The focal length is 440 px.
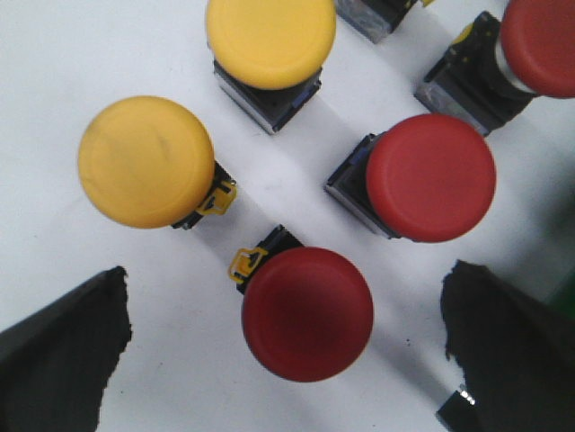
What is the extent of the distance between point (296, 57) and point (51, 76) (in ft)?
0.421

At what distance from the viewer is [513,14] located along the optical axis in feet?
0.435

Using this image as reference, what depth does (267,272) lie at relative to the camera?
126 millimetres

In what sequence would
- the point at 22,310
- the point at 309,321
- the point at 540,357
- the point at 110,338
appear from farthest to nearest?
the point at 22,310 → the point at 309,321 → the point at 110,338 → the point at 540,357

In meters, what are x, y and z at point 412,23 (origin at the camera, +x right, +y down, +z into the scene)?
(0.058, -0.080, 0.206)

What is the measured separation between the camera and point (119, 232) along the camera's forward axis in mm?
196

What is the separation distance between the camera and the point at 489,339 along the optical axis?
87 millimetres

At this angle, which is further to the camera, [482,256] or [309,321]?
[482,256]

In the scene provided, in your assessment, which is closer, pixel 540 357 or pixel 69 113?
pixel 540 357

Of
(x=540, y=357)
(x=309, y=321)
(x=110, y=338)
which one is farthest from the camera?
(x=309, y=321)

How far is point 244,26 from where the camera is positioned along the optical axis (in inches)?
4.97

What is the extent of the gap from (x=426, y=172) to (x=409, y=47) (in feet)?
0.333

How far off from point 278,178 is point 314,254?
0.079m

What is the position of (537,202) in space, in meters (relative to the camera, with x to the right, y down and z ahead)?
(0.116, 0.003, 0.206)

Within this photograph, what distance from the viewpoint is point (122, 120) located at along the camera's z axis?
125 millimetres

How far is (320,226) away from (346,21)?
0.095 metres

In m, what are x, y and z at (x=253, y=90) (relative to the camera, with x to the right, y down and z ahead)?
(-0.013, -0.039, 0.164)

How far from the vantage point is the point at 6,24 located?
0.196 meters

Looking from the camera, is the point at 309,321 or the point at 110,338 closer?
the point at 110,338

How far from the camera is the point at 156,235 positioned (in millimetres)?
196

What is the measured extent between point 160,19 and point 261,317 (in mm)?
146

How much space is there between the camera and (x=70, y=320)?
0.077m
